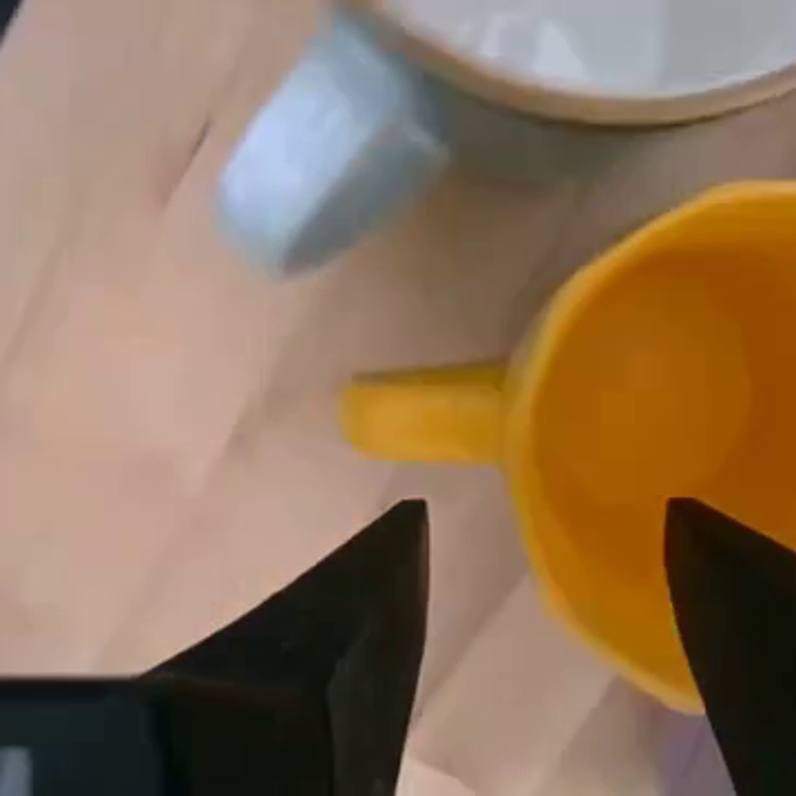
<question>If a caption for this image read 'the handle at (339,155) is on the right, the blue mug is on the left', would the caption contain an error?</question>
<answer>yes</answer>
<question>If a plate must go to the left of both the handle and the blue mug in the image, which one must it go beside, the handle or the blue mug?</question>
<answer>the handle</answer>
